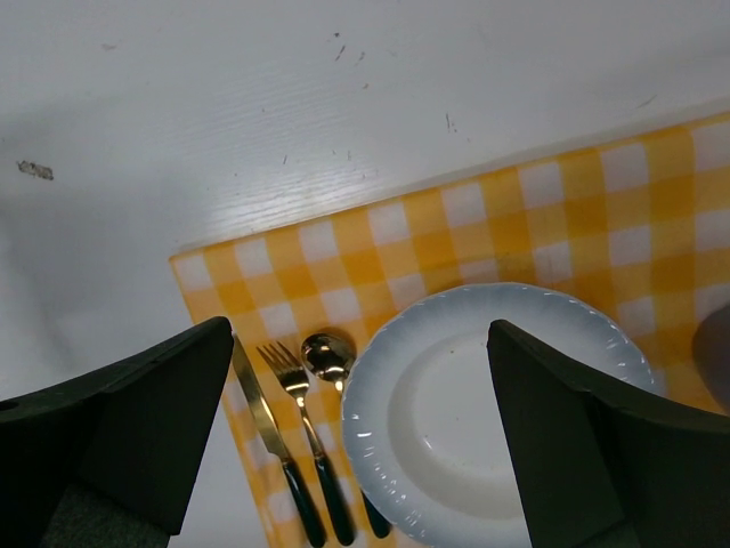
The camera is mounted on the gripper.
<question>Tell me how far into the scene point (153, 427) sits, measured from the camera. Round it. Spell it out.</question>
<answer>ten centimetres</answer>
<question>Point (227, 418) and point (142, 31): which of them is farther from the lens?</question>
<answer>point (227, 418)</answer>
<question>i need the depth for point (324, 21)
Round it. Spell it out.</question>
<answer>twenty-nine centimetres</answer>
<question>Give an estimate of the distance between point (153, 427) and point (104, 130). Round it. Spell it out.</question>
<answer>thirty-one centimetres</answer>
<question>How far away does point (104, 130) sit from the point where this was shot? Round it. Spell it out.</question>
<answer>thirty-three centimetres</answer>
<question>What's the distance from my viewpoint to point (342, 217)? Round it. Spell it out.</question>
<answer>thirty centimetres</answer>
